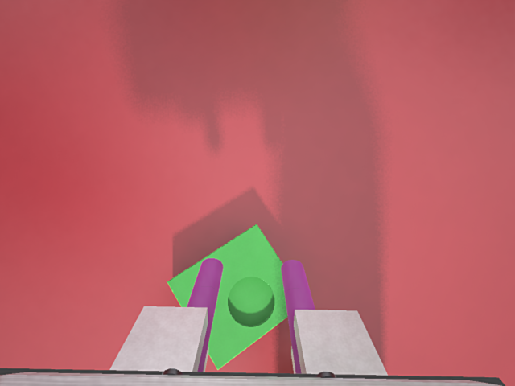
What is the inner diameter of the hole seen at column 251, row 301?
3cm
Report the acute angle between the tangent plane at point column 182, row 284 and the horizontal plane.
0°
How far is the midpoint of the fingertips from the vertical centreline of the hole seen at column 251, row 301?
2cm
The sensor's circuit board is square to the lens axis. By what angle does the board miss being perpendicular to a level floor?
74°
